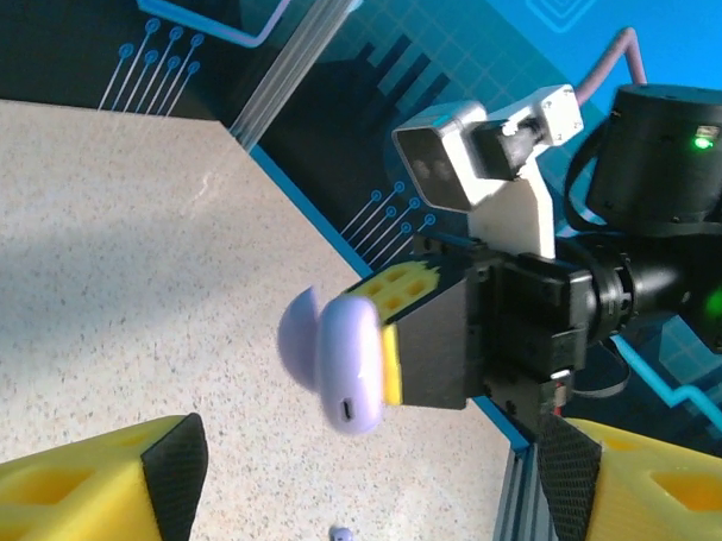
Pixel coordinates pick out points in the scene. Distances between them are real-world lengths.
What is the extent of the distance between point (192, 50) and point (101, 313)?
40.2cm

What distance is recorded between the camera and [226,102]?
75.7cm

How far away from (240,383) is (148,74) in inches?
16.69

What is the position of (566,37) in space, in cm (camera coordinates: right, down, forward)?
(27.8, -31.5, 61.7)

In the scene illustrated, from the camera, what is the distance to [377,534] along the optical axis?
1.385 feet

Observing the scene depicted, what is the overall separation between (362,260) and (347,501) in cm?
44.6

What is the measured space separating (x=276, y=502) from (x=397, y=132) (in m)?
0.317

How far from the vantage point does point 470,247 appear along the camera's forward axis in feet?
0.695

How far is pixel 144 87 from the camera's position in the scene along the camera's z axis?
60.9 cm

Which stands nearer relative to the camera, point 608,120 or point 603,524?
point 603,524

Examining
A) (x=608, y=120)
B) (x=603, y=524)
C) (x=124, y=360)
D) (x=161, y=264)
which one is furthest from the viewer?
(x=161, y=264)

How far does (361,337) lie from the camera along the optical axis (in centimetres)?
15.2

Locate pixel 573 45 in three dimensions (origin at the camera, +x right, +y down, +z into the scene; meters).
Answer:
(0.287, -0.303, 0.616)

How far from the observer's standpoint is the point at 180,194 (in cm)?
57.5

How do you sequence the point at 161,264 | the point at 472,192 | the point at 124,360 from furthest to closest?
1. the point at 161,264
2. the point at 124,360
3. the point at 472,192

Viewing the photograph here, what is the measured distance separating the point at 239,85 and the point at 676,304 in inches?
27.51

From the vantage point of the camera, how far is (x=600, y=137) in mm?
229

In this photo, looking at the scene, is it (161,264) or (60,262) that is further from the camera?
(161,264)

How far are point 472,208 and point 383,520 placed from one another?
0.358 m

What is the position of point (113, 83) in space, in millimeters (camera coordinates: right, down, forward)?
(-305, -230, 569)

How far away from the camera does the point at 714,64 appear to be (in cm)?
56.1

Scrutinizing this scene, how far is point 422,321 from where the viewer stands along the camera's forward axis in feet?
0.592

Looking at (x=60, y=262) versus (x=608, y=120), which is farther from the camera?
(x=60, y=262)
